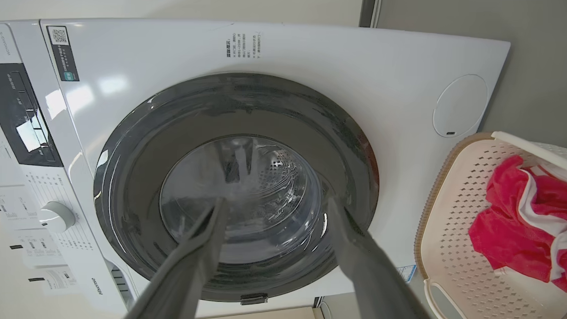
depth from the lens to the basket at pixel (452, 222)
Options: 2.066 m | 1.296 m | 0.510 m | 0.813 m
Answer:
0.510 m
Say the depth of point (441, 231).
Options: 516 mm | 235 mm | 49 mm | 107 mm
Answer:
516 mm
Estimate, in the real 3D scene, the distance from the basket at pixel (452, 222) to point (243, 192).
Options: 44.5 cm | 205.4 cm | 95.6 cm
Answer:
44.5 cm
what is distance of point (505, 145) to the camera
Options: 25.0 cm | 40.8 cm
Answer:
40.8 cm
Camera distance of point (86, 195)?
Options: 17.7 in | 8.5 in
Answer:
17.7 in
